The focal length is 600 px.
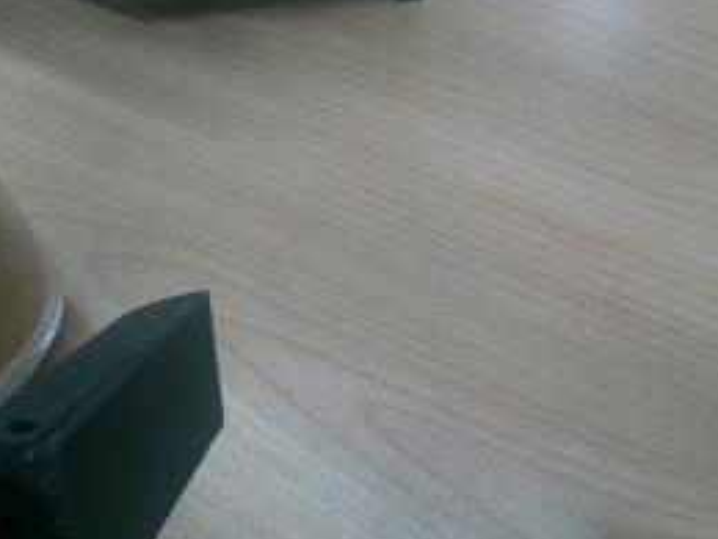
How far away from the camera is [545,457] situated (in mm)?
119

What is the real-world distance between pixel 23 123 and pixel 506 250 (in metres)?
0.15

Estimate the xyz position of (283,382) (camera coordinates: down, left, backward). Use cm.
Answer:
(2.4, 1.6, -13.3)

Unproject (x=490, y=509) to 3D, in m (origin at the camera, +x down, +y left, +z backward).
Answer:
(0.046, -0.025, -0.112)

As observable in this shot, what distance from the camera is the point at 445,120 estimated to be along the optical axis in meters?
0.20

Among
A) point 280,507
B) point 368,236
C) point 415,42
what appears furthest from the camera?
point 415,42

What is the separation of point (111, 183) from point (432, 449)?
0.386 ft

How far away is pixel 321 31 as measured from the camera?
236mm

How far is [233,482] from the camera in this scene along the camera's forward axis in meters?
0.12

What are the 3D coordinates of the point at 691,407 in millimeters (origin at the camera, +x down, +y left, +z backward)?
(30, -73, -123)

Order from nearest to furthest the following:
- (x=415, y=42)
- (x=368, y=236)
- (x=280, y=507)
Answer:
1. (x=280, y=507)
2. (x=368, y=236)
3. (x=415, y=42)

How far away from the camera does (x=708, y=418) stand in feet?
0.40

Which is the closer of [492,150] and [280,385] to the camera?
[280,385]

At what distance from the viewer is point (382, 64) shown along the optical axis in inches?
8.67

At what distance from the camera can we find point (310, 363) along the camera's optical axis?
136mm

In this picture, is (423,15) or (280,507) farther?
(423,15)

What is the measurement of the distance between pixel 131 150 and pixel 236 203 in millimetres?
41

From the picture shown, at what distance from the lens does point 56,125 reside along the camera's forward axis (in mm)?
197

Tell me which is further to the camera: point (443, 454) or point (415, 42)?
point (415, 42)

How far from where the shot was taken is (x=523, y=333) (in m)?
0.14

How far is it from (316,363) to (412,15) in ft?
0.55

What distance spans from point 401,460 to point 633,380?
5.6 centimetres

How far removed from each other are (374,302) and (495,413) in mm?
40
